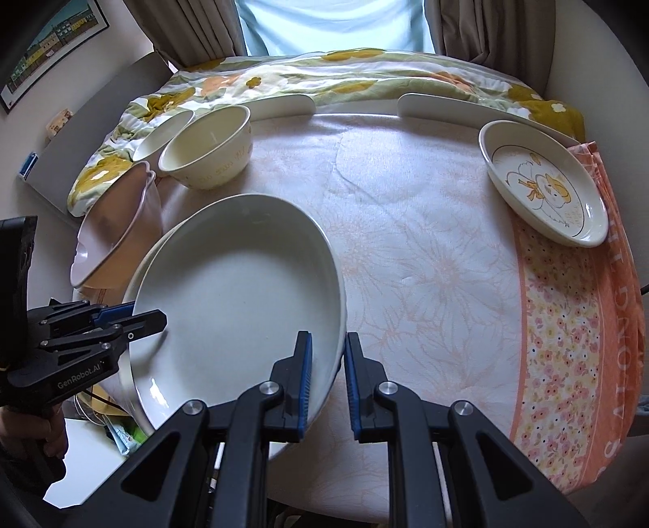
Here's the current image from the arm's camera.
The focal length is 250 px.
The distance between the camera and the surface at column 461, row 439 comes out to 2.0 inches.
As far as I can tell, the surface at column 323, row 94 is 19.8 inches from the camera.
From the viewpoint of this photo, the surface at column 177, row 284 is 7.0 inches away.
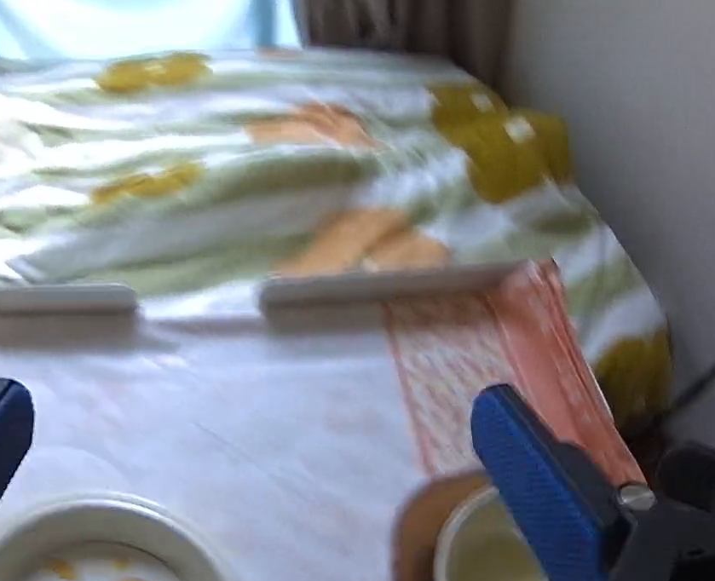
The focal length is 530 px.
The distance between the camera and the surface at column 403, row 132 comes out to 41.7 inches.
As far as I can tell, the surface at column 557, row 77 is 46.0 inches from the camera.
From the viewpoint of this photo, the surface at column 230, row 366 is 16.7 inches away.
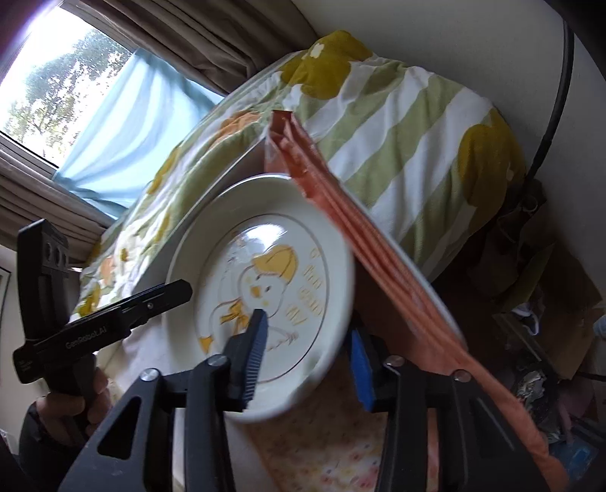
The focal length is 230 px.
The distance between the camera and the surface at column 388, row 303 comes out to 4.9 inches.
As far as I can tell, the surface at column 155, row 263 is 8.5 inches from the camera.
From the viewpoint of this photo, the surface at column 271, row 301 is 6.4 inches away.
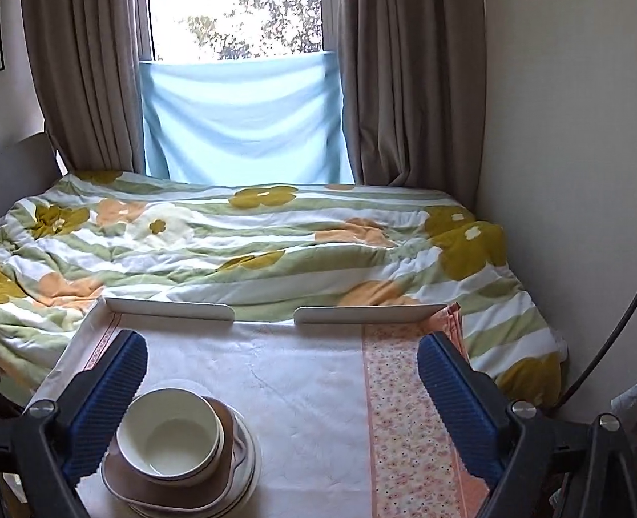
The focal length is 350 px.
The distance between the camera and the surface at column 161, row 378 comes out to 19.1 inches.
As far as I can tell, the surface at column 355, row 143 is 61.5 inches from the camera.
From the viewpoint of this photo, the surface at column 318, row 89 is 59.9 inches away.
